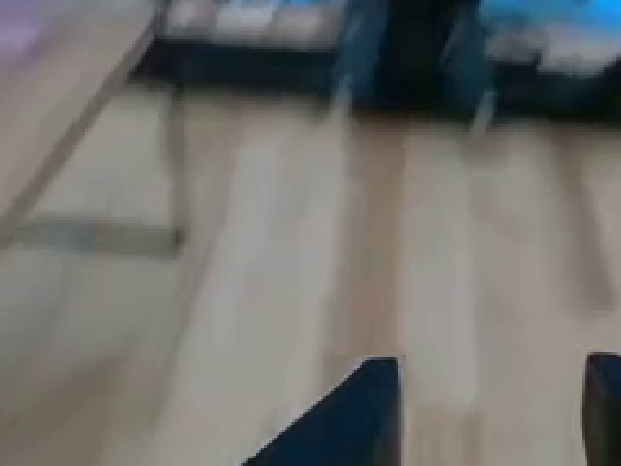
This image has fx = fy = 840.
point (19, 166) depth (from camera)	31 centimeters
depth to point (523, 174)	58 centimeters
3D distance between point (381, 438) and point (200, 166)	51 centimeters
